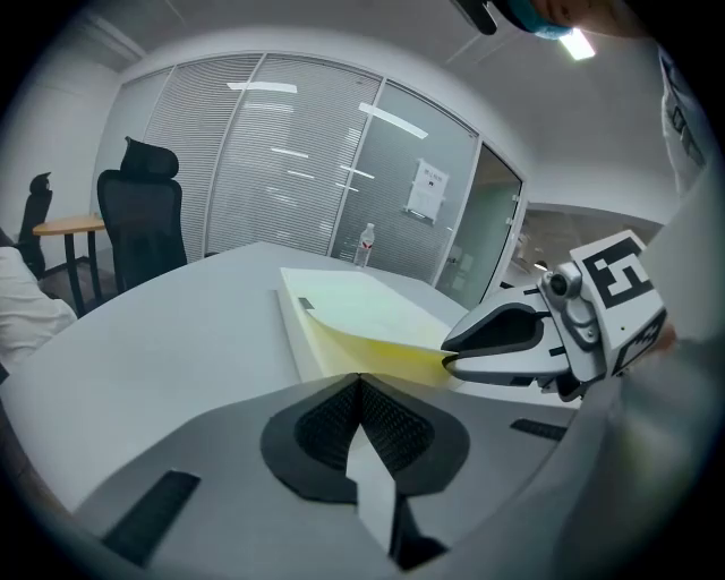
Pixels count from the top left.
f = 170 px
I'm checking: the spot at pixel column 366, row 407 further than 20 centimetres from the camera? No.
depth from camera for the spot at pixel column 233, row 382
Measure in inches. About 5.4 inches.
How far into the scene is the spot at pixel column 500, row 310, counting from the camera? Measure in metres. The camera is 0.132 metres from the spot at pixel column 500, row 310.
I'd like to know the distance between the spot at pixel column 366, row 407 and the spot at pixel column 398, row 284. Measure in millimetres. About 705 millimetres.
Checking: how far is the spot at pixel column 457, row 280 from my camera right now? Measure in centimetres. About 209.5 centimetres.
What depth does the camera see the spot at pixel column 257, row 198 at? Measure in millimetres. The spot at pixel column 257, row 198 sits about 1109 millimetres away.
